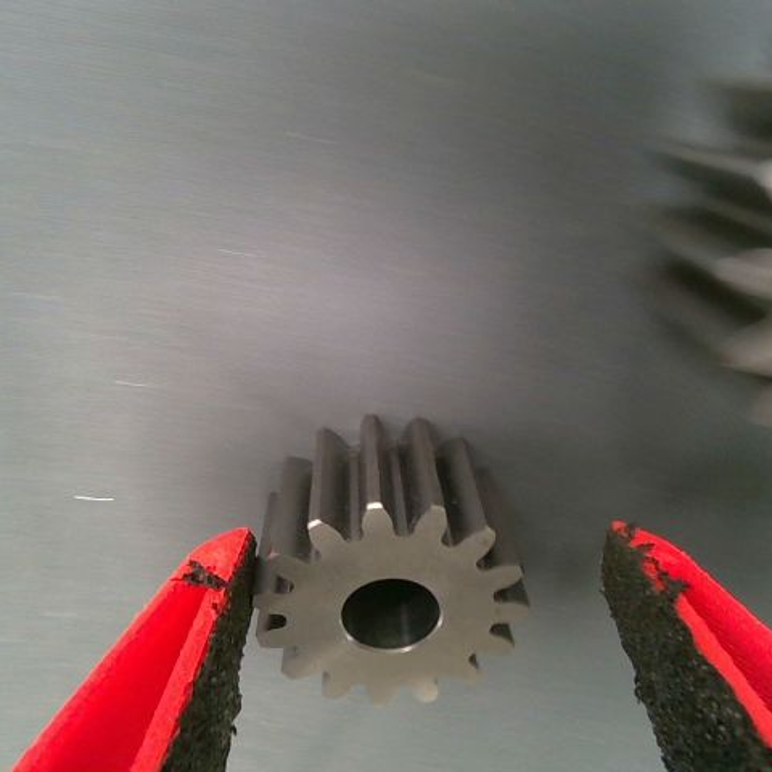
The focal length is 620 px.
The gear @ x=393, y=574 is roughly 0.036 meters across.
